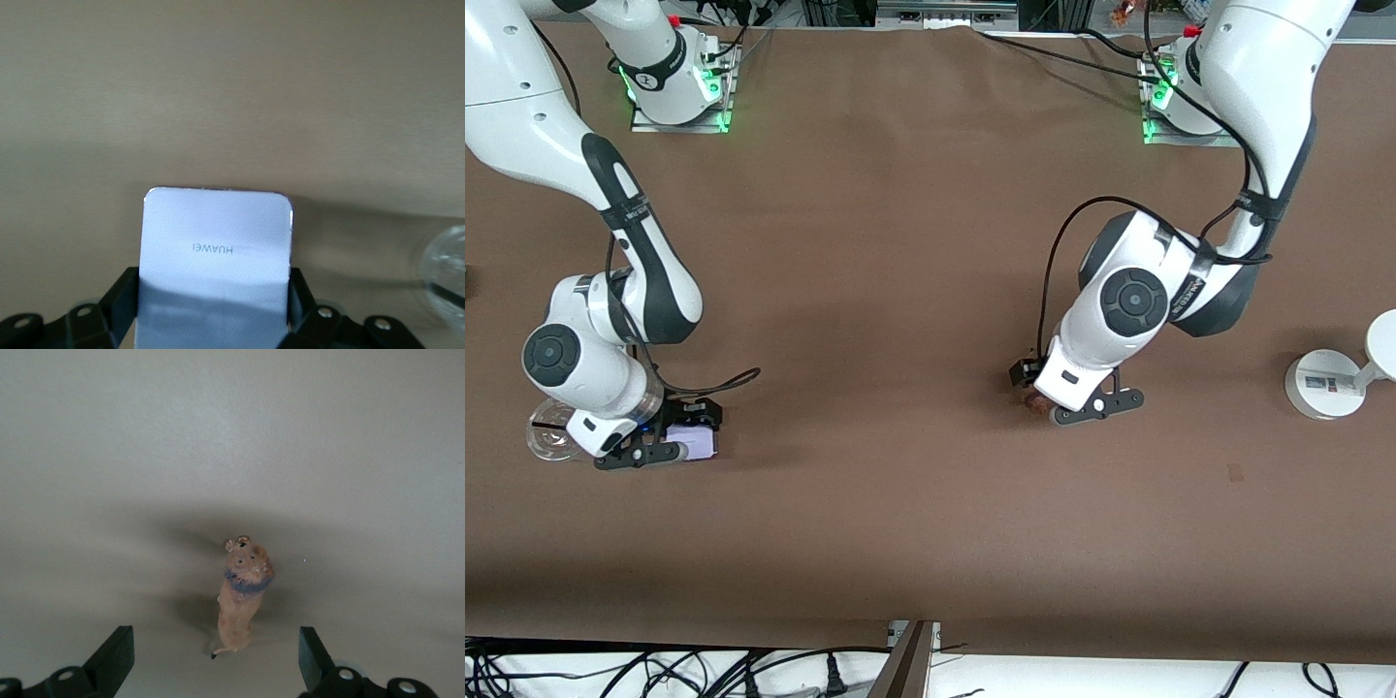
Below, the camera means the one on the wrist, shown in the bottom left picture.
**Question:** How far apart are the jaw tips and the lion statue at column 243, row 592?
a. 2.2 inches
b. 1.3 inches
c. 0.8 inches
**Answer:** b

